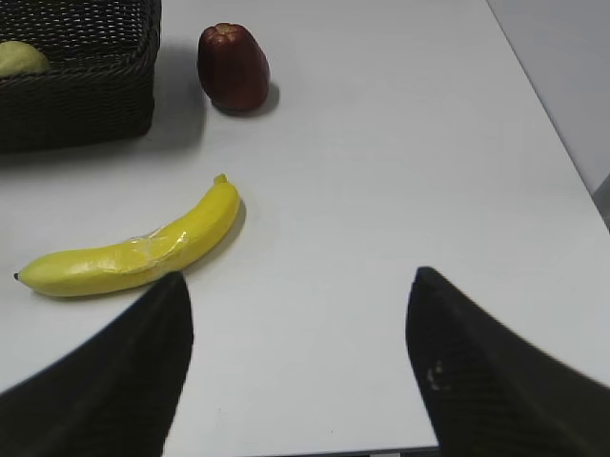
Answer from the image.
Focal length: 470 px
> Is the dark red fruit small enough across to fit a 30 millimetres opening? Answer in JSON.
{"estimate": false}
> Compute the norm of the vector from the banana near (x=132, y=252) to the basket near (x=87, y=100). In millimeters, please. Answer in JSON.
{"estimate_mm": 161}
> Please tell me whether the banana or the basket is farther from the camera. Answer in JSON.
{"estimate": "basket"}
